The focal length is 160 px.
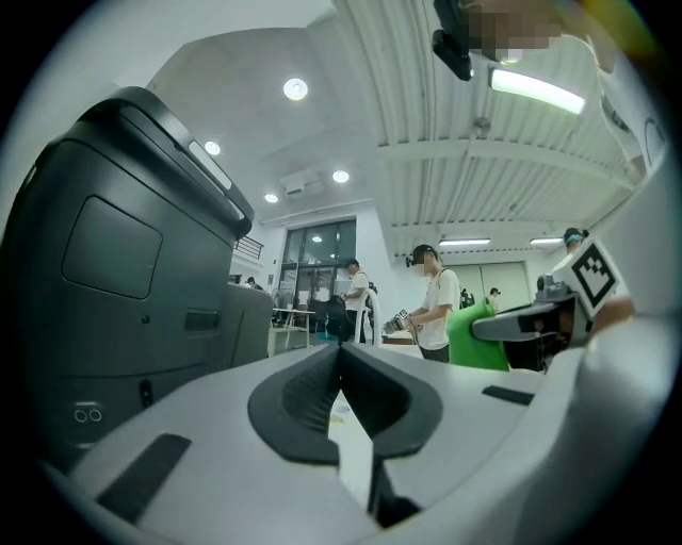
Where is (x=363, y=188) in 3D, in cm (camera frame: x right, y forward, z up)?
(85.1, 499.1, 260.5)

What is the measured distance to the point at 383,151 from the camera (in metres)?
1.596

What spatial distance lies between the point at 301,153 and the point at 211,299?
188.95 inches

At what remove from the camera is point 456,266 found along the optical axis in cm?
437.1

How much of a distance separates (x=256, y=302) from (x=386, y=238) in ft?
10.356

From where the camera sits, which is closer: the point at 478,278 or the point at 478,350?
the point at 478,350

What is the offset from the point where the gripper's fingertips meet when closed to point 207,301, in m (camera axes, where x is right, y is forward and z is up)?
(-0.316, 0.202, -0.029)

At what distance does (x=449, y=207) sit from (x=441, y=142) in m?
1.412

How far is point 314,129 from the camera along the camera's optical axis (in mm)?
3125

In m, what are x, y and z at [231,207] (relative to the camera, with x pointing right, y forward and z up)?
(-0.261, 0.338, 0.147)

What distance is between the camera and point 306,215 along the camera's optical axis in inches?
236.81

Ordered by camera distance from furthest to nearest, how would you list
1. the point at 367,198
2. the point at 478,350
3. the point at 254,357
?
the point at 367,198 → the point at 254,357 → the point at 478,350

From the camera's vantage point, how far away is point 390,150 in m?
1.564

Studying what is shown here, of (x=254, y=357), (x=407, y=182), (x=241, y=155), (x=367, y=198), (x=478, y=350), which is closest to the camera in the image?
(x=478, y=350)

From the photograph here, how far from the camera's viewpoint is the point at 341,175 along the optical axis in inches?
173.96

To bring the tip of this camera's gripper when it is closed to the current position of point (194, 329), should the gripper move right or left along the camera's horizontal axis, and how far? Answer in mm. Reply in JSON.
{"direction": "left", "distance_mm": 320}

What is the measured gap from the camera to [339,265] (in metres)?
5.563

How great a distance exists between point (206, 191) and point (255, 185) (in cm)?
600.8

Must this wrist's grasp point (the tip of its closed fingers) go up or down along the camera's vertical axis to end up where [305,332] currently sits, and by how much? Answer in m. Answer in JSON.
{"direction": "down", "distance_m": 1.138}

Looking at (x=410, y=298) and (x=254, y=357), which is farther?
(x=410, y=298)

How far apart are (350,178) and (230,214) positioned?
4953 millimetres

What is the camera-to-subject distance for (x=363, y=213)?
215.20 inches

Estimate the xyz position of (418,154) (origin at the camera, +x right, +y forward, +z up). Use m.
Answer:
(0.902, 1.482, 1.269)

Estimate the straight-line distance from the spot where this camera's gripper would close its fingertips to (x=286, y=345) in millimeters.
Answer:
3013

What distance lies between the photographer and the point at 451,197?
2.196 m

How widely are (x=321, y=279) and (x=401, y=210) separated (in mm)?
3738

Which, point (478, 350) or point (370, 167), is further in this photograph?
point (370, 167)
